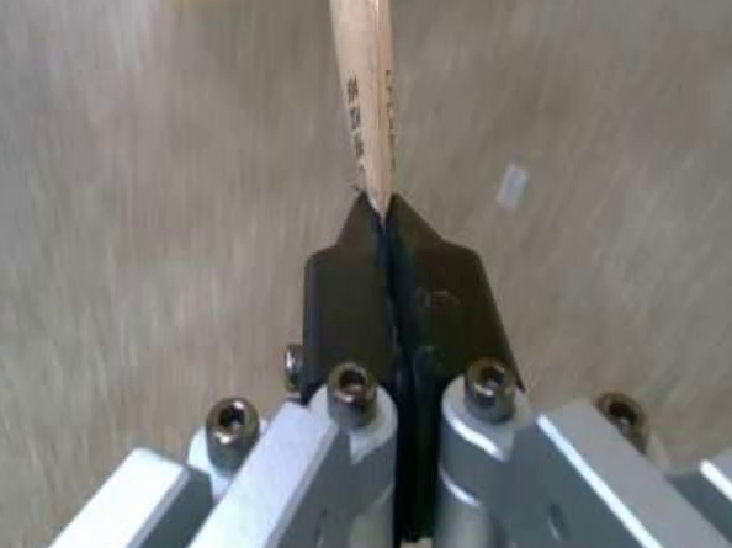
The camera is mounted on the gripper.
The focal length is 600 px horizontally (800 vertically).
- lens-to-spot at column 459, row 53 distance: 15 inches
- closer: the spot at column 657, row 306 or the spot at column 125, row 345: the spot at column 125, row 345
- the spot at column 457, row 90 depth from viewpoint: 14 inches
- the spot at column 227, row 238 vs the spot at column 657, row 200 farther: the spot at column 657, row 200
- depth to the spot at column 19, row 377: 11 inches
